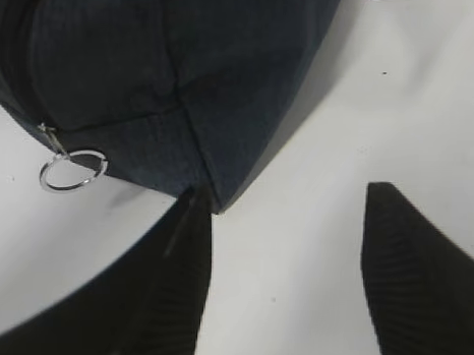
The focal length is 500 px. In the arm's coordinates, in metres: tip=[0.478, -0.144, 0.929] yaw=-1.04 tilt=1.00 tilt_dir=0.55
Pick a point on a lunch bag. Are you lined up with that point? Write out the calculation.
Lunch bag: at (217, 19)
Where the gripper would land if lowered vertically: (291, 330)
Error right in the image: about -0.026 m
Error up in the image: about 0.092 m
Image right, in the arm's axes = (cos(yaw), sin(yaw)) = (cos(-1.04), sin(-1.04)) = (0.506, -0.862)
Image up, in the arm's axes = (-sin(yaw), cos(yaw)) = (0.862, 0.506)
Move = error right * image right + error up * image up = -0.026 * (0.506, -0.862) + 0.092 * (0.862, 0.506) = (0.066, 0.069) m
Goal = tip + move = (0.478, -0.144) + (0.066, 0.069) = (0.544, -0.075) m
Length of the move = sqrt(0.066^2 + 0.069^2) = 0.095 m
Lined up (within 0.02 m)? 0.095 >= 0.02, so no
